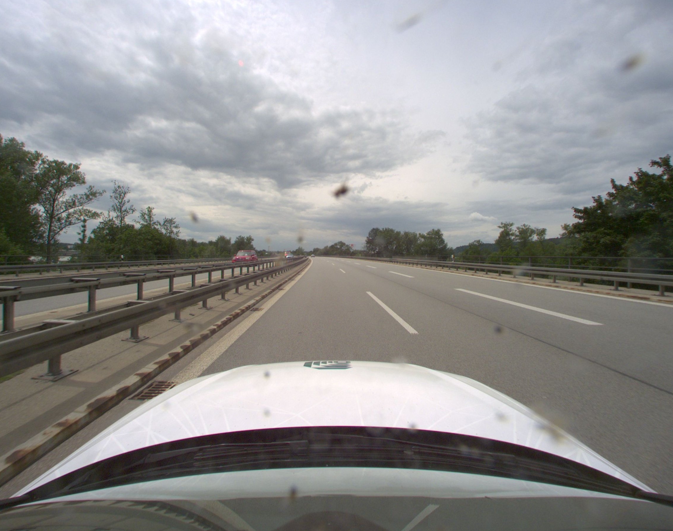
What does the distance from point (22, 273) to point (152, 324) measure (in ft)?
27.7

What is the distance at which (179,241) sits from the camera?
69.2m

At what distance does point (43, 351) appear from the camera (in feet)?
8.60

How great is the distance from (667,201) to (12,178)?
76.7 meters

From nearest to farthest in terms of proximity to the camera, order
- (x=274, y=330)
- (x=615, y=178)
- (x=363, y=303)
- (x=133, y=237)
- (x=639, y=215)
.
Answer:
(x=274, y=330)
(x=363, y=303)
(x=639, y=215)
(x=615, y=178)
(x=133, y=237)

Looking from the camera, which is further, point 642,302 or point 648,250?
point 648,250

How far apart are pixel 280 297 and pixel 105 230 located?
73.2m

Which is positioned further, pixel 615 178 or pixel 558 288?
pixel 615 178

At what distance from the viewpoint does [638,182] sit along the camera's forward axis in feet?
69.7

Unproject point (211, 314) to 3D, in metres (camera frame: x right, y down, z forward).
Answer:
(-2.86, 1.10, 6.42)

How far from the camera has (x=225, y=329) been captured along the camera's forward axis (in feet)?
19.0

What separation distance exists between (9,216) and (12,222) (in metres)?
3.81

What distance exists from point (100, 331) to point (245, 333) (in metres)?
2.57

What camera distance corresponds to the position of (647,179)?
20.2m

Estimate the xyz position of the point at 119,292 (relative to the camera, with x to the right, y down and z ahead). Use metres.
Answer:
(-6.50, 0.80, 8.30)

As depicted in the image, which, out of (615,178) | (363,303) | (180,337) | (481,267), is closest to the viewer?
(180,337)

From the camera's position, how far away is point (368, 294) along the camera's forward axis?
10377 millimetres

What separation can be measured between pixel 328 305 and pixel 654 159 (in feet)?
86.8

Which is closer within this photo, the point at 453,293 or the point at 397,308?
the point at 397,308

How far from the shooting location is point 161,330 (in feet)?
16.3

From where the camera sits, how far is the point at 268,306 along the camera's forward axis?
8389mm

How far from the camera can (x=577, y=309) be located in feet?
24.2

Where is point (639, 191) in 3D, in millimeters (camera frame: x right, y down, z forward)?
(22852, -5615, 22591)
